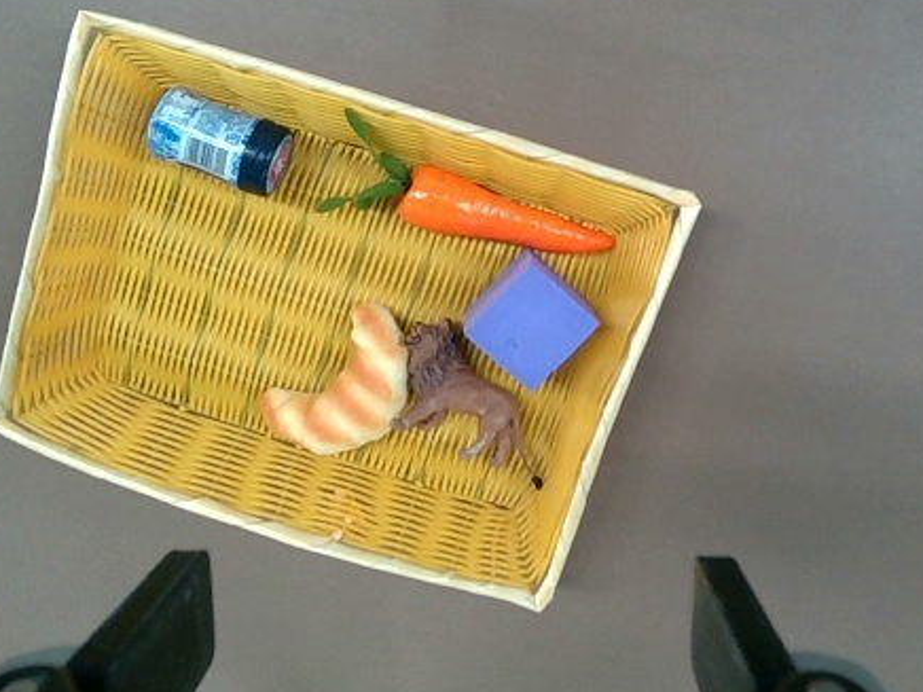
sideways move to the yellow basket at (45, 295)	277 millimeters left
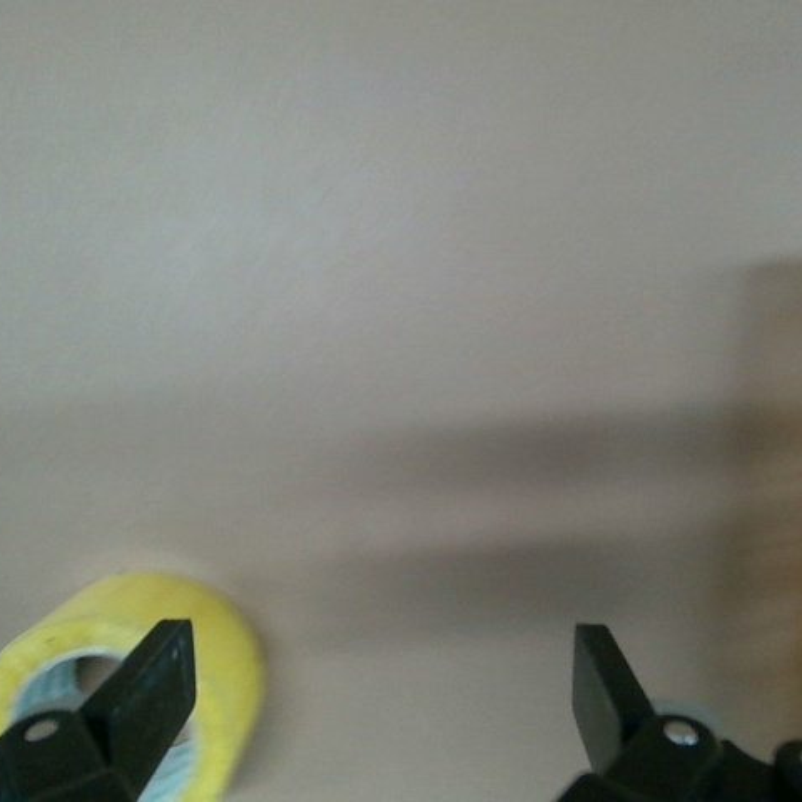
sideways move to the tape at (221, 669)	79 millimeters left
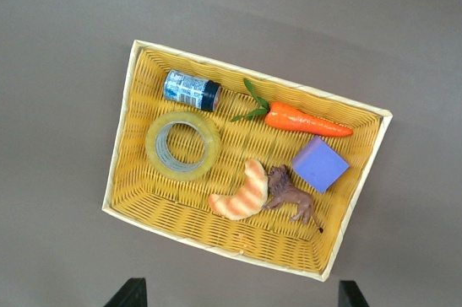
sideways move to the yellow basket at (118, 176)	220 millimeters left
